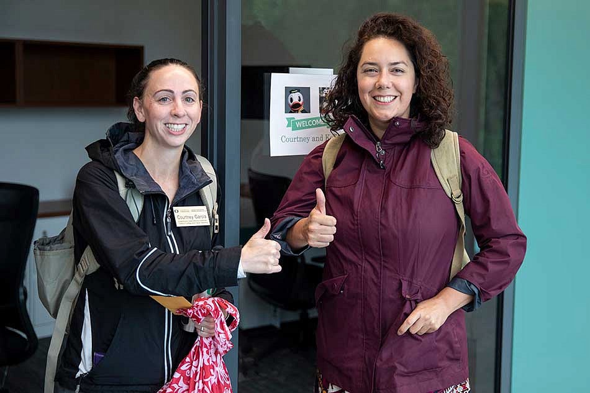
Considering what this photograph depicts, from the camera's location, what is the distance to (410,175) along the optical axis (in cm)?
198

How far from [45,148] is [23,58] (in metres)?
0.69

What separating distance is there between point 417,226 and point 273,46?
859 mm

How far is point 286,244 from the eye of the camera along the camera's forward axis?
2.01 meters

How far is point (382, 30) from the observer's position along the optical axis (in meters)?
2.01

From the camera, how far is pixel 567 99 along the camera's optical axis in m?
3.20

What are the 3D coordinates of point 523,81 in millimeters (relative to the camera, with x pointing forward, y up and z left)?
(3039, 488, -969)

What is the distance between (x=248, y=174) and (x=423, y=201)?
66 cm

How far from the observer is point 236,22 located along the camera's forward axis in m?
2.23

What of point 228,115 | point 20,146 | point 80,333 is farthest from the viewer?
point 20,146

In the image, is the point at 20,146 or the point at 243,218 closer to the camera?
the point at 243,218

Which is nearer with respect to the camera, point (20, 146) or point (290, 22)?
point (290, 22)

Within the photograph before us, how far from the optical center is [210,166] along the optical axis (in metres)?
2.05

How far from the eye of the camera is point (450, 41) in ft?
9.81

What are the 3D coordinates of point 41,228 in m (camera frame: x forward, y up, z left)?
(4.87, -0.22, 1.72)

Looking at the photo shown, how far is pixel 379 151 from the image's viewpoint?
199 cm

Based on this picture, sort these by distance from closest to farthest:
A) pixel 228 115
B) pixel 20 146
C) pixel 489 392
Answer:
pixel 228 115
pixel 489 392
pixel 20 146

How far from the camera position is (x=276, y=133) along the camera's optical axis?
2.38m

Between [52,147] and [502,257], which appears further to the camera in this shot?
[52,147]

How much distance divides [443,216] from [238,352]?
2.93ft

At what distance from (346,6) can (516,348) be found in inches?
65.5

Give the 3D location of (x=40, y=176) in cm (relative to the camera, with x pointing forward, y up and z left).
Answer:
(547, 16, 195)

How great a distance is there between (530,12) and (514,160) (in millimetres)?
630
